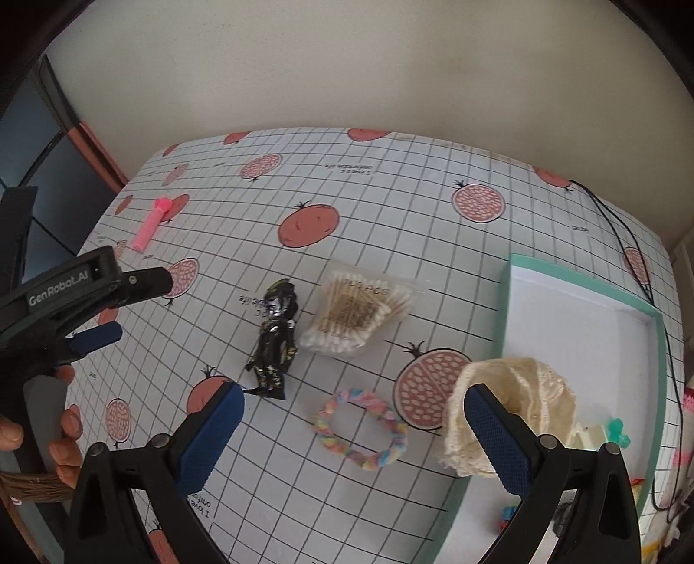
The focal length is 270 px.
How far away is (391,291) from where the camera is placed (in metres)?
0.211

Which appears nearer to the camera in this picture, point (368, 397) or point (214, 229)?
point (368, 397)

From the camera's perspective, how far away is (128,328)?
0.280 meters

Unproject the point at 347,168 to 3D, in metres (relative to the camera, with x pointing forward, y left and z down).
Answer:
(0.326, 0.006, -0.186)

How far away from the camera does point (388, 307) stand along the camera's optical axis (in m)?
0.205

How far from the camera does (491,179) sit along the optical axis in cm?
28.4

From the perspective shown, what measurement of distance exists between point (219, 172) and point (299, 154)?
157 mm

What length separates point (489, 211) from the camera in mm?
262

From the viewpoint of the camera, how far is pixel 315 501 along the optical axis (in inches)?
6.81

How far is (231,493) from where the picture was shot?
181mm

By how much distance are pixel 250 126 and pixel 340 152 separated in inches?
12.86

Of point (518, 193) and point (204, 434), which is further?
point (518, 193)

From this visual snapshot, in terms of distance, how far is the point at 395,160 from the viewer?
1.049 ft

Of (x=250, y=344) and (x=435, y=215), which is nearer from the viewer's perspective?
(x=250, y=344)

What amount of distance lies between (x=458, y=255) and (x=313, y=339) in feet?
0.527

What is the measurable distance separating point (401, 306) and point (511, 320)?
4.02 inches

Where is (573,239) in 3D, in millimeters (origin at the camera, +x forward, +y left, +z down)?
(231, -265, -80)

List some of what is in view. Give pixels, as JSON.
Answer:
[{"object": "hair tie", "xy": [391, 451]}, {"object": "teal clip", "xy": [616, 430]}, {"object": "black cable", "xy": [625, 243]}]
